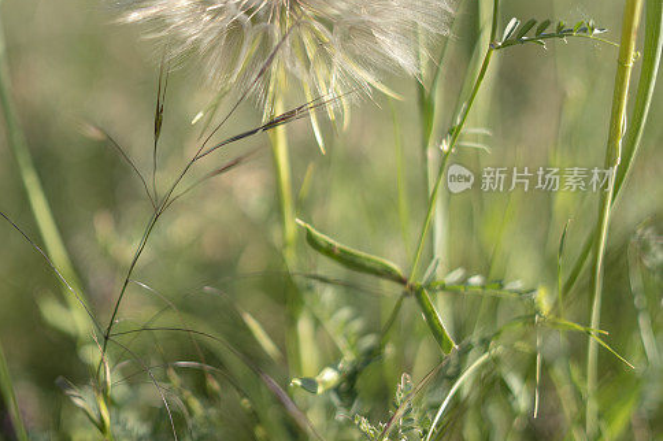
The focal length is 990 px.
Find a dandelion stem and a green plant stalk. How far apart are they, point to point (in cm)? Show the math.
Dandelion stem: pixel (288, 225), depth ≈ 24.3 cm
Green plant stalk: pixel (45, 222), depth ≈ 27.4 cm
Gap in the image plane ≈ 6.8 cm
Depth gap = 27.4 - 24.3 = 3.1 cm
Distance = √(gap in the image plane² + depth gap²) = √(6.8² + 3.1²) = 7.5 cm
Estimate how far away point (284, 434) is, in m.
0.288
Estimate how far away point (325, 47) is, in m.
0.217
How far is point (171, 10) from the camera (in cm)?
21.3
